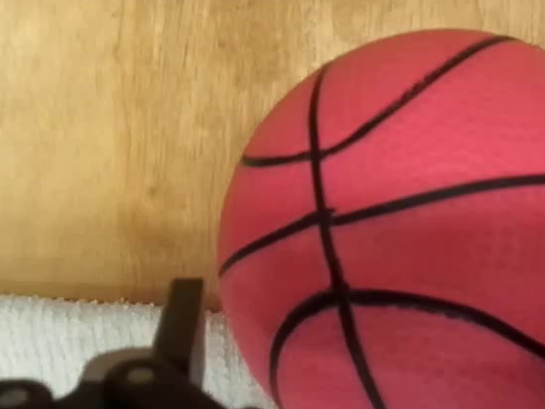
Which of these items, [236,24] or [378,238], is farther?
[236,24]

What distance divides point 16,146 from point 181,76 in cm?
6.9

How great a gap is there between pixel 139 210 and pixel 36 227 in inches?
1.64

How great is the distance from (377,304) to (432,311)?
0.012 meters

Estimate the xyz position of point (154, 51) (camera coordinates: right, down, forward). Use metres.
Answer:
(-0.043, -0.056, 0.266)

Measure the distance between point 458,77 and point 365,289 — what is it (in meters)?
0.051

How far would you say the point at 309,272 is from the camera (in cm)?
16.1

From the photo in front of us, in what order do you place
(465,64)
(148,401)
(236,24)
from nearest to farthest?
1. (148,401)
2. (465,64)
3. (236,24)

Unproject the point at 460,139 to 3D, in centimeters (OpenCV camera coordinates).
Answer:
(4.0, -1.4, 15.5)

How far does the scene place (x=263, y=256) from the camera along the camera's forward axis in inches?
6.58

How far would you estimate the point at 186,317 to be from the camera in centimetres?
13.7

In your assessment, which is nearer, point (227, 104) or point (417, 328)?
point (417, 328)

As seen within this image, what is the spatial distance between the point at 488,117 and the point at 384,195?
2.8cm

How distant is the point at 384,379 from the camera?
0.158m

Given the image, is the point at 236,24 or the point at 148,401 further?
the point at 236,24

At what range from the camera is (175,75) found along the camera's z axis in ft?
0.871

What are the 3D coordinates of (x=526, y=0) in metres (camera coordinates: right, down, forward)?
(0.086, -0.069, 0.249)

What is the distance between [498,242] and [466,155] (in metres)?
0.019

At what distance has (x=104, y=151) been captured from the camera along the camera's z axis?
270 mm

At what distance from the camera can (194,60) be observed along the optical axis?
10.41 inches

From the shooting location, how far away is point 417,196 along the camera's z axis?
15.3cm

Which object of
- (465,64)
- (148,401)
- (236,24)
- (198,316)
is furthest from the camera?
(236,24)

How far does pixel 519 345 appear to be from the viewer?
6.05 inches
